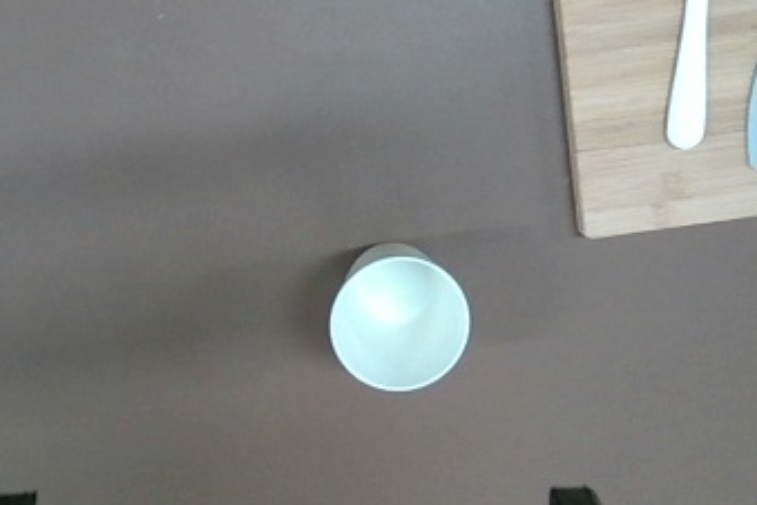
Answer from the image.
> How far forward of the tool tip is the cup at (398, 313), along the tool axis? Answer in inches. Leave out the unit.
14.1
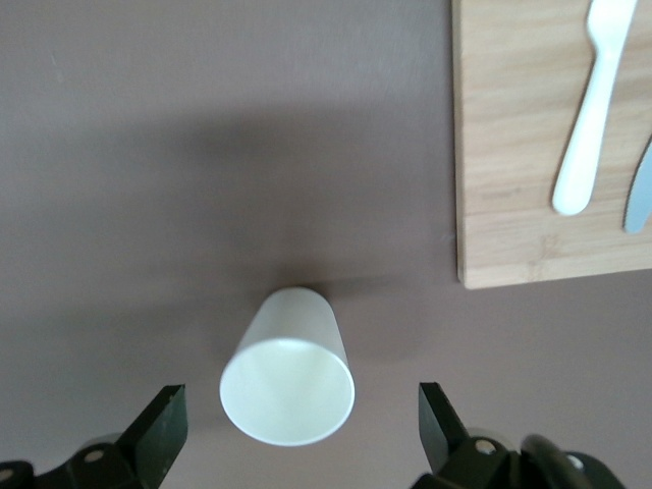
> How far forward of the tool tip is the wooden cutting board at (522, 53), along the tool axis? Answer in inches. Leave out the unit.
2.9
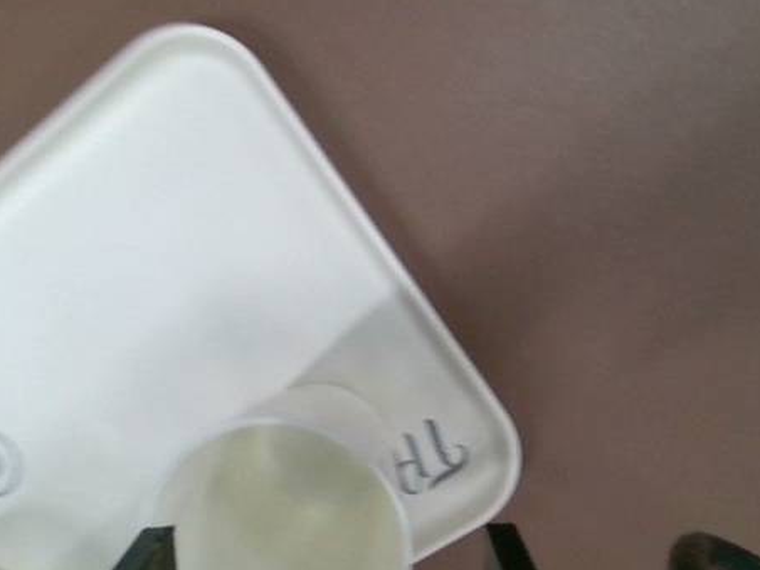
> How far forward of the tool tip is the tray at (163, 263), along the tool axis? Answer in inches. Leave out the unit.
3.9
